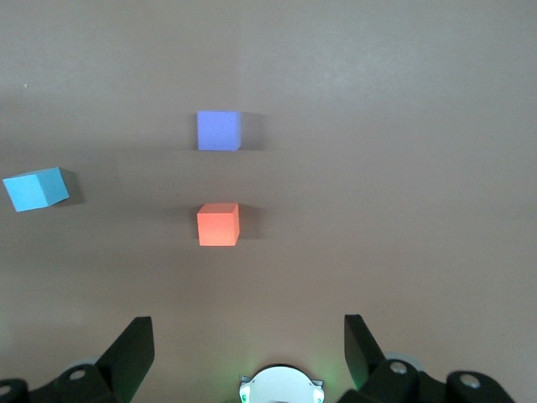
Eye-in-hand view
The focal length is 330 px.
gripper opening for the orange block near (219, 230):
69 millimeters
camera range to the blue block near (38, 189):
550 millimeters
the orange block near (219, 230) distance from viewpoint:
559 millimeters
